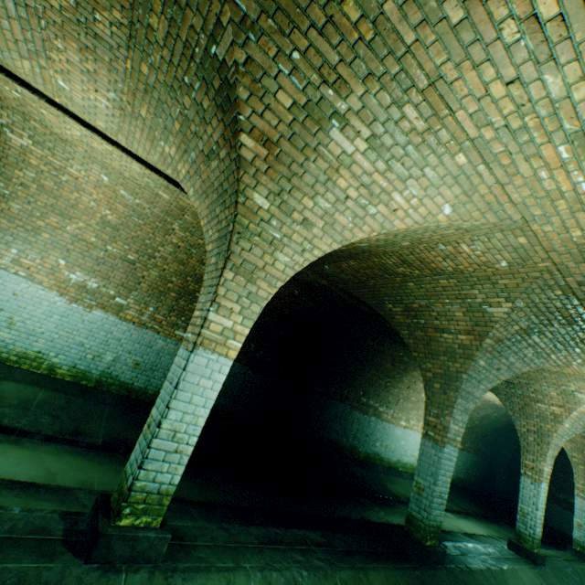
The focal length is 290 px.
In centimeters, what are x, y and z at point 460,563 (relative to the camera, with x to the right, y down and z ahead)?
(309, 499, 538)

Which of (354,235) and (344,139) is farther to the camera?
(354,235)

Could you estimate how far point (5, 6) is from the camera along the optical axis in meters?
2.99

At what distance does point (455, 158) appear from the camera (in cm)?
277

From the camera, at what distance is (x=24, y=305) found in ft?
19.7

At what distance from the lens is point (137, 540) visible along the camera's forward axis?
2553 millimetres

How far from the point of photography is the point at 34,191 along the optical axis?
5816 millimetres

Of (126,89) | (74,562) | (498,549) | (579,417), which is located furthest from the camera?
(579,417)

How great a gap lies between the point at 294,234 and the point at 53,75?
3848mm

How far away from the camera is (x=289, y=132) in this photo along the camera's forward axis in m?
2.68

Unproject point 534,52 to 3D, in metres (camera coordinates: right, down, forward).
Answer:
(1.51, -1.50, 1.83)

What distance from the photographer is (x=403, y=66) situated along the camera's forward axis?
7.34ft

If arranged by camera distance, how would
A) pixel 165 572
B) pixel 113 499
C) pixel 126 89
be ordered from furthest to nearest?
pixel 126 89, pixel 113 499, pixel 165 572

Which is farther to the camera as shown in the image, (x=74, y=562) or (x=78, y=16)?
(x=78, y=16)

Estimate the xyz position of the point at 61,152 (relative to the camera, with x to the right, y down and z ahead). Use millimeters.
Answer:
(-4257, -2588, 5395)

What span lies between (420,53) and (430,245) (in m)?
2.65

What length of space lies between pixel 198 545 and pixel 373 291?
5.05 meters

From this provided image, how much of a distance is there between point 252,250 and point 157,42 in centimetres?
213

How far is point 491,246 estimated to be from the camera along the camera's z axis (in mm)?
3797

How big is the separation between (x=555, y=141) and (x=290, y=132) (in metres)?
2.11

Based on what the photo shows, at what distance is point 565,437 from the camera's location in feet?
26.6

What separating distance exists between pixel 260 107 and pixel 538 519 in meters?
11.2

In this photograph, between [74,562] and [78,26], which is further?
[78,26]
